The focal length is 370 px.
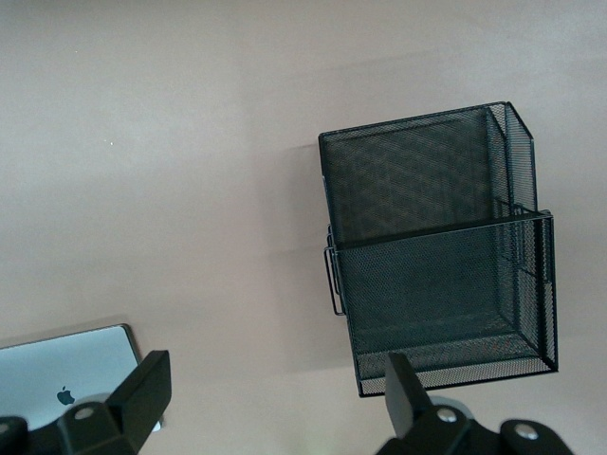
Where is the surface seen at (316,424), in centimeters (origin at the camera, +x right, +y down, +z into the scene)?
(1.9, 34.9, 65.2)

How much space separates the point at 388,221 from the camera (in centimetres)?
56.8

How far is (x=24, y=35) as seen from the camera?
53.1 cm

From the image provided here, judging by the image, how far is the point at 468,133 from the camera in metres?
0.534

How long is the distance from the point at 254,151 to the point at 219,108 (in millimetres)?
80

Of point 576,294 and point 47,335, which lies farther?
point 47,335

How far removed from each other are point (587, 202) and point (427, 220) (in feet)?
0.791

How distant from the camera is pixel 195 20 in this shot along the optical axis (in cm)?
51.7

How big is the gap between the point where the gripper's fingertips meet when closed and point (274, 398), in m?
0.538

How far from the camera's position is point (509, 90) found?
521mm

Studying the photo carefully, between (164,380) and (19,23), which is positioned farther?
(19,23)

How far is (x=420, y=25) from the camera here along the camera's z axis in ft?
1.665

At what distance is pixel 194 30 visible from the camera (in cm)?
52.0

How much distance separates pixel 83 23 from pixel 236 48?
0.224 meters

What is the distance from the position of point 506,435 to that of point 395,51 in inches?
20.68

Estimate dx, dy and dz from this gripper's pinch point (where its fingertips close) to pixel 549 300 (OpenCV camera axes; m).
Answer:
(0.305, 0.027, 0.274)

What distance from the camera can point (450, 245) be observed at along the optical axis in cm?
56.9

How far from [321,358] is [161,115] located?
0.467 meters

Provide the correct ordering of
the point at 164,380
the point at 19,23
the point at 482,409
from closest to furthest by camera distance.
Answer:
the point at 164,380 → the point at 19,23 → the point at 482,409

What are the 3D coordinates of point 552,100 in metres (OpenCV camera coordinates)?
(0.354, -0.184, 0.522)

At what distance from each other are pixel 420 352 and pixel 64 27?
0.695 meters

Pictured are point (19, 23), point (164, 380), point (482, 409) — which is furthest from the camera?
point (482, 409)

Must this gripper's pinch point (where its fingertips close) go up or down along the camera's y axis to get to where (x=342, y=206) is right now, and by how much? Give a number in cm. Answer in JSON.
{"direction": "up", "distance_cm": 9.5}

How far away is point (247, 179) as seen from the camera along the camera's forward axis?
1.849 ft

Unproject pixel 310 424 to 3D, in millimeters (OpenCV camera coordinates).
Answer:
(9, 349, 652)

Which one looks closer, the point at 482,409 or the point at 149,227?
the point at 149,227

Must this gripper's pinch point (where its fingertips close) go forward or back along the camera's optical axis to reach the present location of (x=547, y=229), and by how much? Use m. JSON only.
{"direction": "forward", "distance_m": 0.250}
